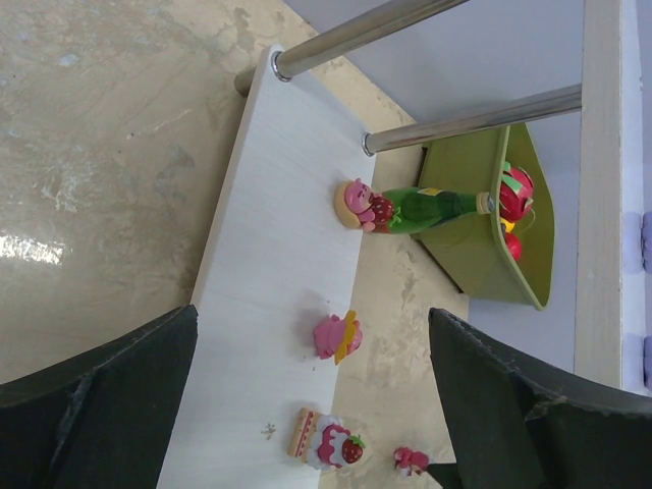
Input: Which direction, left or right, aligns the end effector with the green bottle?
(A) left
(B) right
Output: (B)
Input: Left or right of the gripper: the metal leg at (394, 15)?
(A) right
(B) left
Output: (A)
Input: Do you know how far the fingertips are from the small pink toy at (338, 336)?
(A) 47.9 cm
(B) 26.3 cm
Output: (B)
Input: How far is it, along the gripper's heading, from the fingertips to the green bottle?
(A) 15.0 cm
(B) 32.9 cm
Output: (B)
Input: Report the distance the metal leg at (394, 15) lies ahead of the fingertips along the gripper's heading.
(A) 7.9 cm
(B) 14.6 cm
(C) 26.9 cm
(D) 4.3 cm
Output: (C)
